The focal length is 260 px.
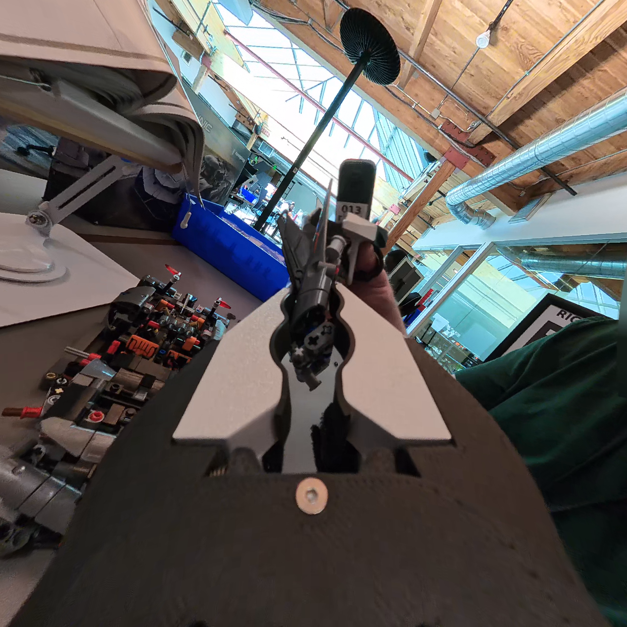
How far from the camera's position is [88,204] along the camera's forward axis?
410 mm

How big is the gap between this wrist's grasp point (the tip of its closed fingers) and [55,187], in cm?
47.8

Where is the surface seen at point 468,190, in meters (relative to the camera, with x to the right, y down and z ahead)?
(2.110, -1.682, 3.590)

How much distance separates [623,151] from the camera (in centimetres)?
266.4

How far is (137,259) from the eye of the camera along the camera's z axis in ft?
1.385

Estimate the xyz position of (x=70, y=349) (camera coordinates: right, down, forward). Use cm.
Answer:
(-18.1, 2.7, 19.6)

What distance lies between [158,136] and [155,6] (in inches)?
309.07

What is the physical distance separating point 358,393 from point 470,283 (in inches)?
198.86

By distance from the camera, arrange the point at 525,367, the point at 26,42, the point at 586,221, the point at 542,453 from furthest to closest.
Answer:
the point at 586,221, the point at 525,367, the point at 542,453, the point at 26,42

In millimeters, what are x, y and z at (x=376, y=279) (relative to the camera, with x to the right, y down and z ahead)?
(70, -38, 292)

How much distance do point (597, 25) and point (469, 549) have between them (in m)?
3.331

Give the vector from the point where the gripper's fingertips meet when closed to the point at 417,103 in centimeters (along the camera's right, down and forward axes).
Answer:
(147.1, -294.3, 355.8)

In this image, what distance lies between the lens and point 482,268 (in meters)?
4.335

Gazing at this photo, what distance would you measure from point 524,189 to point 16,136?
18.833 feet

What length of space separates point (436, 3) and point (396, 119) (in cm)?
134.1

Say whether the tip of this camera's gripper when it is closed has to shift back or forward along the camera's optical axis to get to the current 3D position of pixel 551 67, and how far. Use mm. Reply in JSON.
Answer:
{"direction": "forward", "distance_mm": 2084}

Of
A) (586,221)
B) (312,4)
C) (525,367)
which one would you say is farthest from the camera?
(312,4)

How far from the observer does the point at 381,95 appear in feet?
12.385

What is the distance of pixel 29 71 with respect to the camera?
136 mm

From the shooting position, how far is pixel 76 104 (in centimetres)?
16.3

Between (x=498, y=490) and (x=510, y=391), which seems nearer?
(x=498, y=490)

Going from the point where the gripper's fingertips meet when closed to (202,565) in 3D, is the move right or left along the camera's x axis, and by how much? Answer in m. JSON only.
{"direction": "left", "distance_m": 0.017}

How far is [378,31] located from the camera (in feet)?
4.307

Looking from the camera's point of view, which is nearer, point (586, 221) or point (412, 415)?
point (412, 415)

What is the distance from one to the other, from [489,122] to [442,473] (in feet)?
13.887

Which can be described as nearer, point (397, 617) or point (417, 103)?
point (397, 617)

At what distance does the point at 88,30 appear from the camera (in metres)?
0.121
